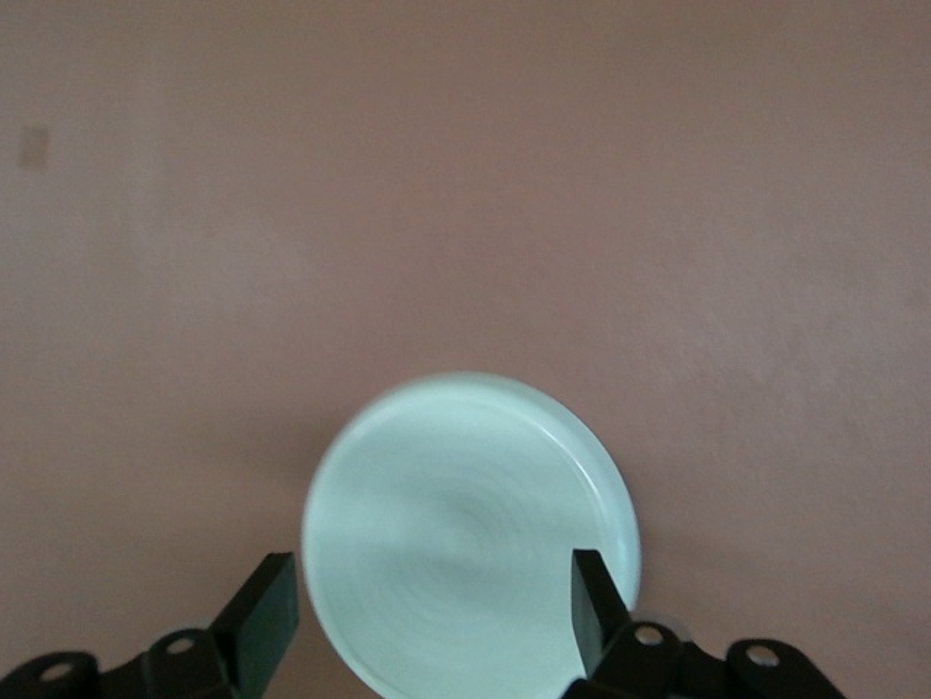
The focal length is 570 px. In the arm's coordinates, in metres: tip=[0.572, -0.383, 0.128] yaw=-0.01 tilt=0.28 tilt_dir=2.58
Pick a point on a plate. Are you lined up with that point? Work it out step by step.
Plate: at (454, 498)
Where the gripper would land: (504, 495)
Gap right in the image ≈ -0.026 m
Gap up in the image ≈ -0.003 m
Image right, in the arm's axes = (cos(yaw), sin(yaw)) = (cos(-0.01), sin(-0.01)) = (1.000, -0.010)
Image up, in the arm's axes = (-sin(yaw), cos(yaw)) = (0.010, 1.000)
Move = gap right × image right + gap up × image up = -0.026 × (1.000, -0.010) + (-0.003) × (0.010, 1.000) = (-0.026, -0.003) m
Target = tip + move = (0.572, -0.383) + (-0.026, -0.003) = (0.546, -0.386) m
Distance to move = √((-0.026)² + (-0.003)²) = 0.026 m
Lined up (within 0.02 m)? 0.026 ≥ 0.02, so no
